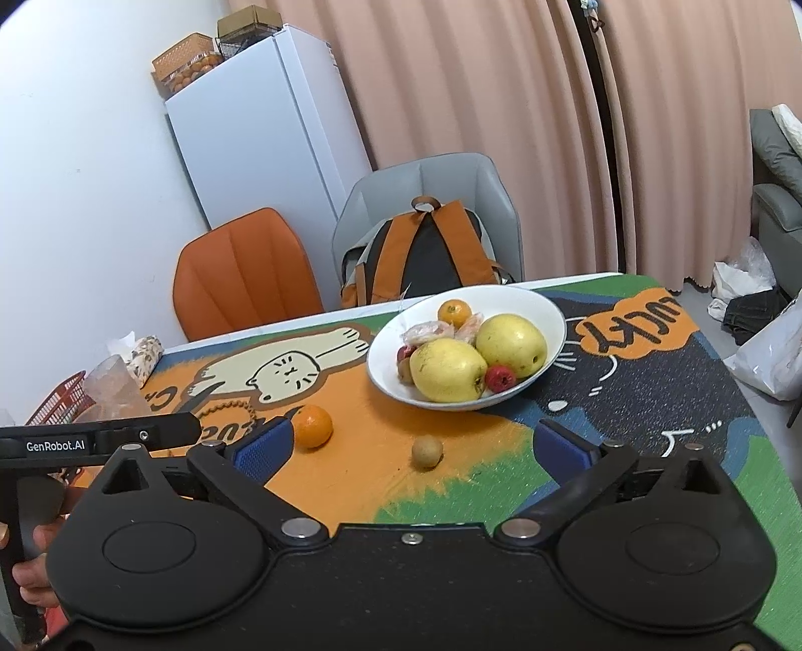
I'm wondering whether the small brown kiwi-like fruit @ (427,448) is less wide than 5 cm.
Yes.
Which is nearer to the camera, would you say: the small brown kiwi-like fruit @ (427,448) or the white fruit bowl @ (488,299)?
The small brown kiwi-like fruit.
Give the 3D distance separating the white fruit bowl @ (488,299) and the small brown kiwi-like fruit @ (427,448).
Around 21.6 cm.
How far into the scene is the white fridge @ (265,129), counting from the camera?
Around 98.2 cm.
